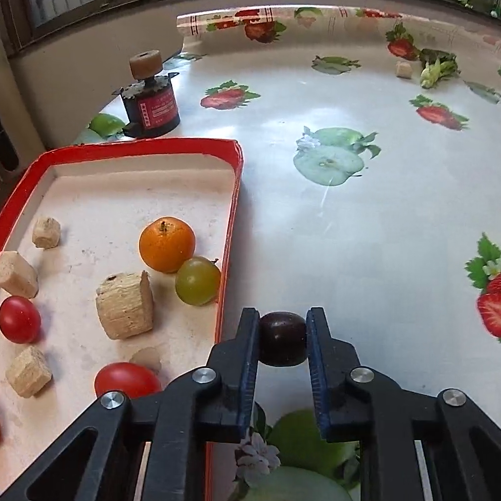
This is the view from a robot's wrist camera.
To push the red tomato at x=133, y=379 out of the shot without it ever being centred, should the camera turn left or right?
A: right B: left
A
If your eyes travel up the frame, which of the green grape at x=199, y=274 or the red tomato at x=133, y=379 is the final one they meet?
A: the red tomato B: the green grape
B
